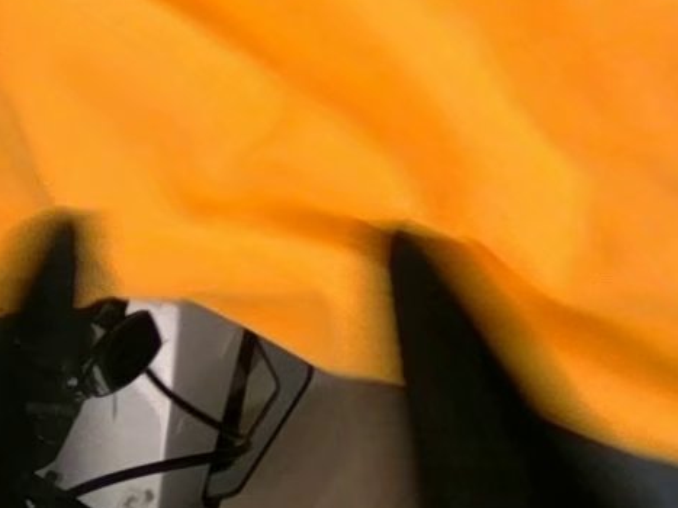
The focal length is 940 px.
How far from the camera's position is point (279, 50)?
0.583ft

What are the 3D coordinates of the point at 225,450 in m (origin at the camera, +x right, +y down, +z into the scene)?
(-0.087, 0.150, 0.713)

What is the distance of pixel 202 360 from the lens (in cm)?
64.5

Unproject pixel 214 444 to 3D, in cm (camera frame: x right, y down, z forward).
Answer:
(-9.4, 14.3, 69.9)

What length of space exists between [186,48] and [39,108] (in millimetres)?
32

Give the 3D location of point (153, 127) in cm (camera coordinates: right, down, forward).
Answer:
(-3.7, -2.5, 18.2)

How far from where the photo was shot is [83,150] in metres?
0.182

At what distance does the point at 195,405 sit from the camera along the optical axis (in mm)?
657

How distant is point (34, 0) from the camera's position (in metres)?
0.177

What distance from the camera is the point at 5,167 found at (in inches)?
7.36

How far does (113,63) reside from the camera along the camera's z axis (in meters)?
0.177

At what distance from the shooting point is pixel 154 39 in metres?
0.177

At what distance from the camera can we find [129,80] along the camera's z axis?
0.584 ft
